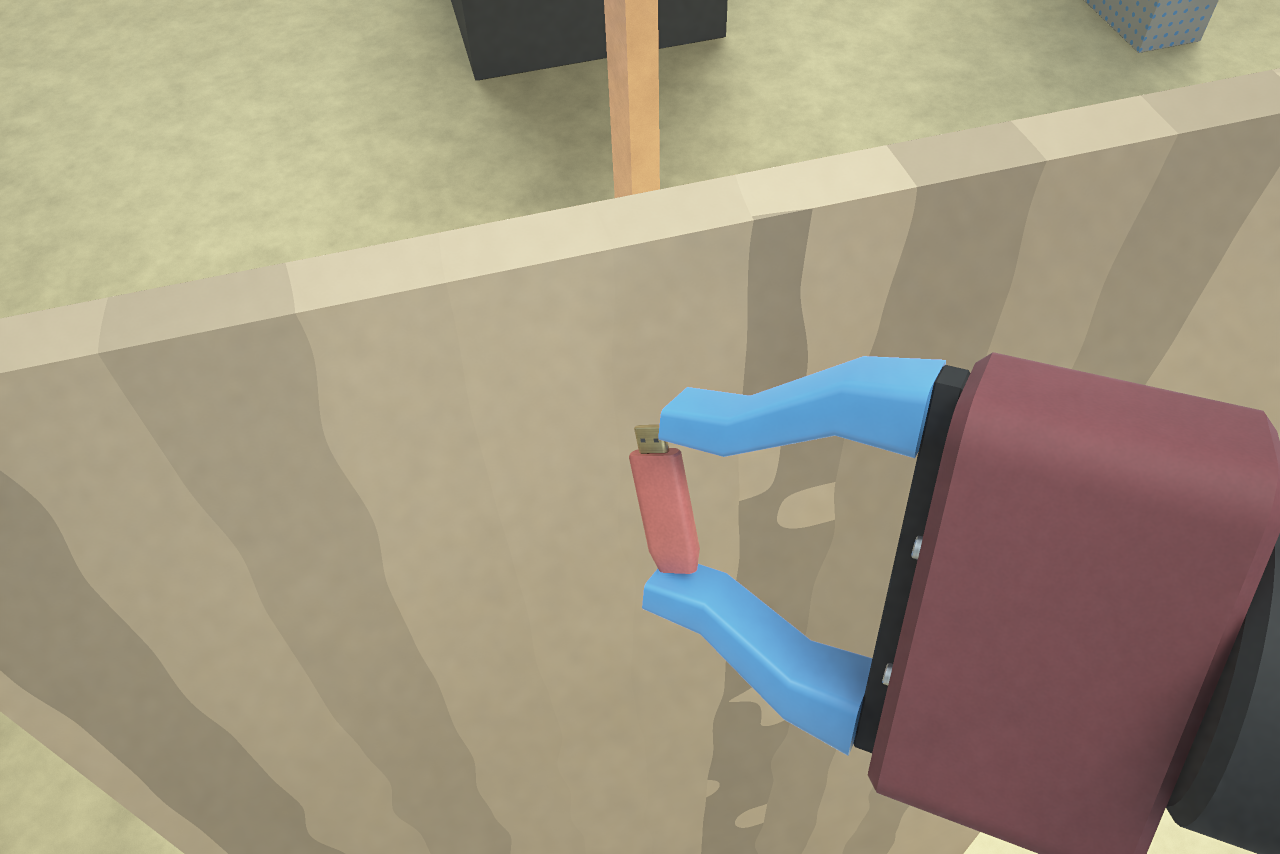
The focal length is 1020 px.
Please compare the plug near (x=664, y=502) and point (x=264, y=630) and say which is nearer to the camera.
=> The plug near (x=664, y=502) is in front.
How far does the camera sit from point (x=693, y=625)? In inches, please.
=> I'd say 10.2 inches.
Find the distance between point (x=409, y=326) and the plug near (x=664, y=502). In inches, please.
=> Around 3.3 inches, point to point.
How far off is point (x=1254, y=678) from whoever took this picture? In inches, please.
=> Its depth is about 7.2 inches.
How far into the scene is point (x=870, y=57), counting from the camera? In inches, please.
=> 83.2 inches or so.
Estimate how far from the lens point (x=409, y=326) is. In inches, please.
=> Maybe 10.8 inches.
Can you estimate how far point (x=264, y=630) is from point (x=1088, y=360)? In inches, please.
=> Close to 12.4 inches.
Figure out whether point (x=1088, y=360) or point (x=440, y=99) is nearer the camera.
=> Point (x=1088, y=360) is closest.
